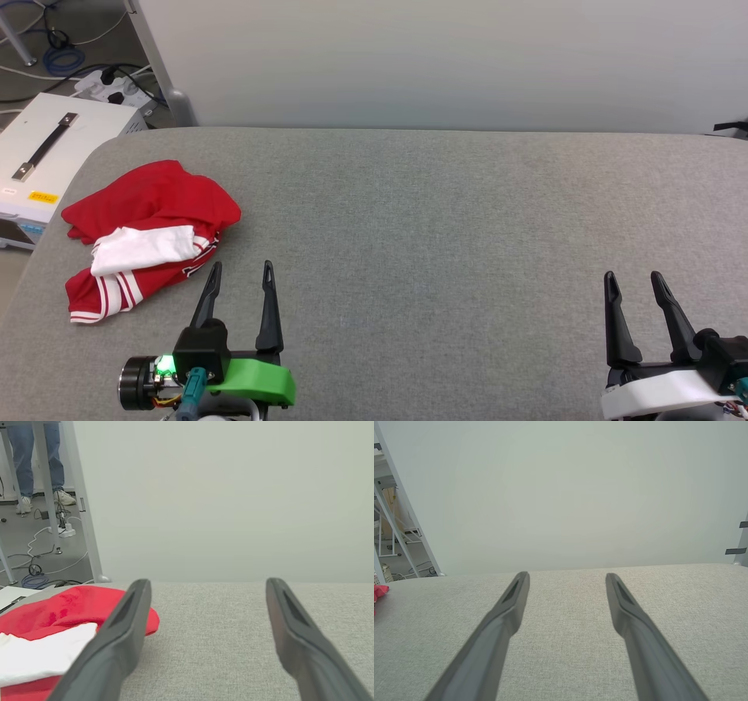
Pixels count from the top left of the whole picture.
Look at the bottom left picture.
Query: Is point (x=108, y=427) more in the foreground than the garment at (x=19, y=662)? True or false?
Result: False
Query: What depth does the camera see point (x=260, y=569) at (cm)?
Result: Approximately 72.7 cm
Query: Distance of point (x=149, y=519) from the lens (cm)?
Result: Approximately 71.1 cm
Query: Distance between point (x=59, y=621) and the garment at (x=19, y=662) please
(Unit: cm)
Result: Approximately 5.9 cm
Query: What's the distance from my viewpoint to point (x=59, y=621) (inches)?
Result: Approximately 11.5 in
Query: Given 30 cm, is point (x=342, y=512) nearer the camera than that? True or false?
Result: False
